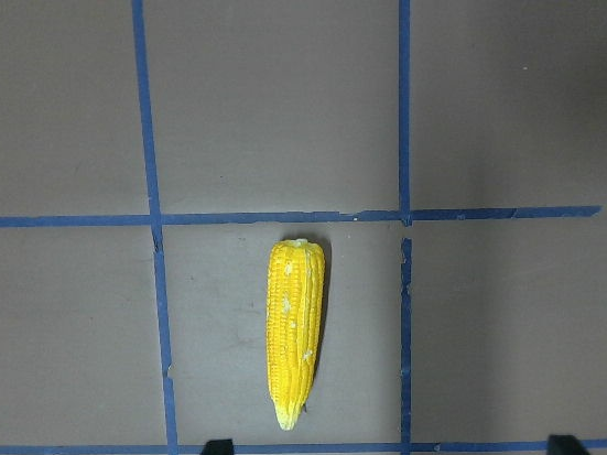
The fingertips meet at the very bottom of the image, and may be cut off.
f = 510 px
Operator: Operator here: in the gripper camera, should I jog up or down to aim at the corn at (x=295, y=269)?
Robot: Go up.
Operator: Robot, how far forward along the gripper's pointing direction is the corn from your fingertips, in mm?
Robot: The corn is 297 millimetres ahead.
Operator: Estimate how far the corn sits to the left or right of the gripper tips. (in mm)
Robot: From here, 58 millimetres left.
